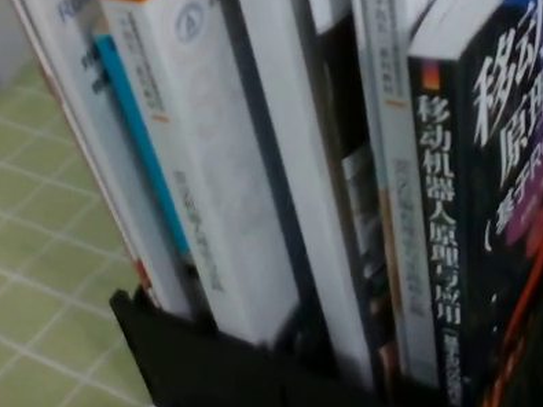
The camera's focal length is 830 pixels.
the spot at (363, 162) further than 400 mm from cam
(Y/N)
N
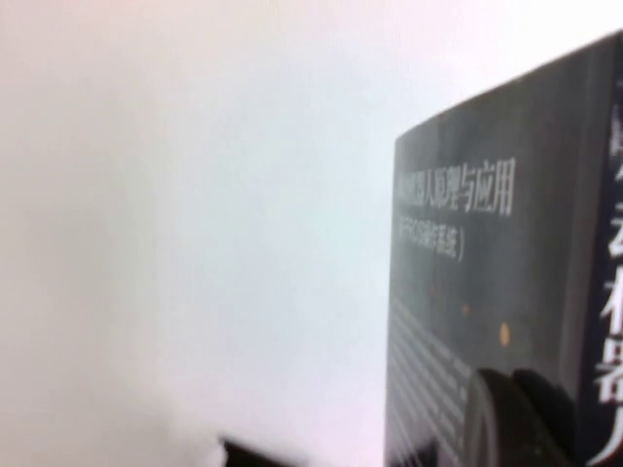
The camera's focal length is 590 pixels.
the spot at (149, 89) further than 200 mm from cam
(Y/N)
Y
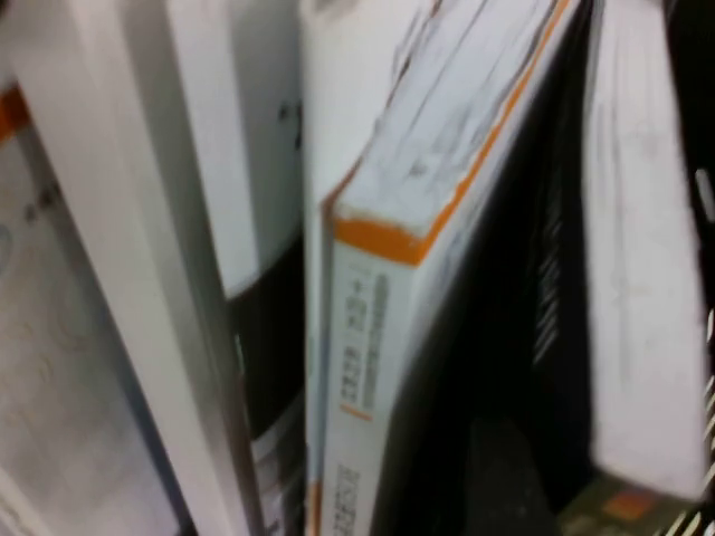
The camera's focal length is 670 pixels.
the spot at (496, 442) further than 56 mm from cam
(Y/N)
Y
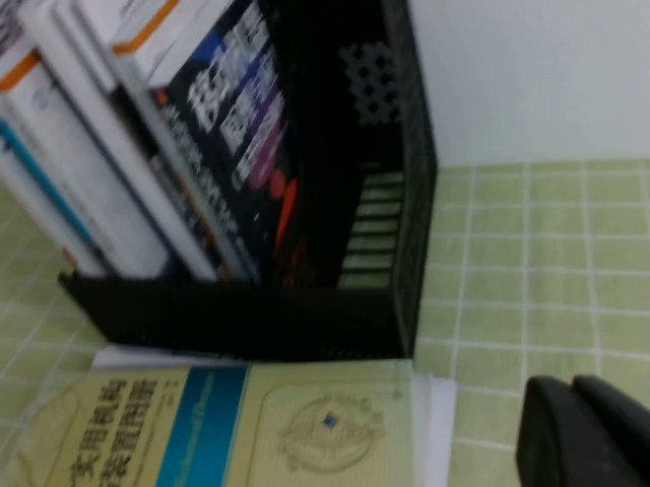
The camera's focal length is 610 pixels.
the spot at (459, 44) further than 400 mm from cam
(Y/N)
Y
